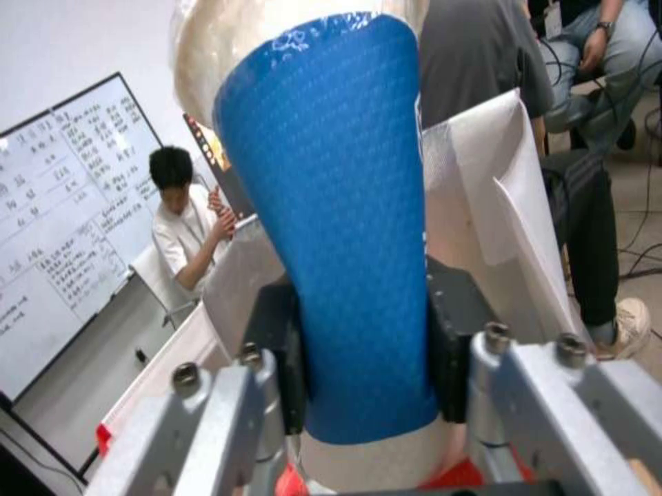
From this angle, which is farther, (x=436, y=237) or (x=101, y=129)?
(x=101, y=129)

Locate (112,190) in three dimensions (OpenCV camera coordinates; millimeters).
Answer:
(-1324, -287, 2011)

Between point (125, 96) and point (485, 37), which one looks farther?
point (125, 96)

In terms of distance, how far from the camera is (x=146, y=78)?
220.5cm

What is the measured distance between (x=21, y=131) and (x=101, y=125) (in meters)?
0.37

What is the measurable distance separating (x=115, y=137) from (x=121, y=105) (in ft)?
0.55

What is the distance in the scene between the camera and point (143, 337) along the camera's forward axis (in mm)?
2205

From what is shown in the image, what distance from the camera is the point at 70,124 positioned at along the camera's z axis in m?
1.87

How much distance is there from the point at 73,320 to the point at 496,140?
7.332 feet

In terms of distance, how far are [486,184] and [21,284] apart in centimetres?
221.5

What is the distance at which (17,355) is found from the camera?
1.66 m

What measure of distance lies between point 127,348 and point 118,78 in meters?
1.28

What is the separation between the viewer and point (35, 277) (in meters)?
1.72

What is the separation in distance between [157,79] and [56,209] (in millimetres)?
903

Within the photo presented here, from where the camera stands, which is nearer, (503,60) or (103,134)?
(503,60)

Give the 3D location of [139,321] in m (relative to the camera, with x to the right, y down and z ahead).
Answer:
(-1.260, 0.337, 2.191)

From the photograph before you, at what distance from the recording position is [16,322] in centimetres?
165.9

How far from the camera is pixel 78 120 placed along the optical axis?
6.225 feet

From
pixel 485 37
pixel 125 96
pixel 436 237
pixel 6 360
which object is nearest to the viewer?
pixel 436 237

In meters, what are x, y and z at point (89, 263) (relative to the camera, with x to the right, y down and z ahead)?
(-1.383, 0.043, 1.895)

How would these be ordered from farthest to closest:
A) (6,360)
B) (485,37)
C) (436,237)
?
(6,360), (485,37), (436,237)

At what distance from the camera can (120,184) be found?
204.2 centimetres

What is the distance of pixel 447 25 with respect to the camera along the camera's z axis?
649mm
